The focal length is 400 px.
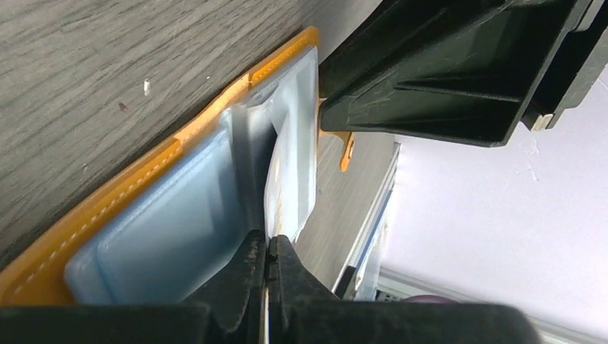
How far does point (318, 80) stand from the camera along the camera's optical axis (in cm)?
19.3

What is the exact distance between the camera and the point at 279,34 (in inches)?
6.27

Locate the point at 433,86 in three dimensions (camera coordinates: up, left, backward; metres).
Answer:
(0.034, -0.052, -0.169)

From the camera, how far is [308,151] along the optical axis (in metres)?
0.20

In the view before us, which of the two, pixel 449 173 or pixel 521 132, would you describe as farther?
pixel 449 173

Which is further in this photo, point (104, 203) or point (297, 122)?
point (297, 122)

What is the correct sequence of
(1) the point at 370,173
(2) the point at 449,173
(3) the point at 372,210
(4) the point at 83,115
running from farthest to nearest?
(2) the point at 449,173, (3) the point at 372,210, (1) the point at 370,173, (4) the point at 83,115

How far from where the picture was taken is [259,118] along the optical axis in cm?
14.2

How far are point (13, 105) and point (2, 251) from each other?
0.03m

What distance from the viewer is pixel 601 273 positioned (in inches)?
22.49

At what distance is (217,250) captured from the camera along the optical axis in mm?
132

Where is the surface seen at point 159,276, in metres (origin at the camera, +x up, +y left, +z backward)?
(-0.029, 0.040, -0.107)

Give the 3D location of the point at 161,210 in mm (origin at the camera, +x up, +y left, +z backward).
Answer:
(-10, 38, -104)

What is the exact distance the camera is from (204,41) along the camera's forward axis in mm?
116

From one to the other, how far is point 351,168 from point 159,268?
0.24m

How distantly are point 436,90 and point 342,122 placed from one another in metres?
0.04

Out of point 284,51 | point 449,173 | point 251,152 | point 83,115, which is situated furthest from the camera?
point 449,173

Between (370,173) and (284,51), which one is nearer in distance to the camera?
(284,51)

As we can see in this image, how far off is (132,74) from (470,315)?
0.09 metres

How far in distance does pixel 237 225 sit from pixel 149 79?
63mm

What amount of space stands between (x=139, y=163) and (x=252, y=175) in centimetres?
5.0

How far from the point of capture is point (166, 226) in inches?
4.19

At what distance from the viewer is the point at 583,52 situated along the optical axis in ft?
0.52
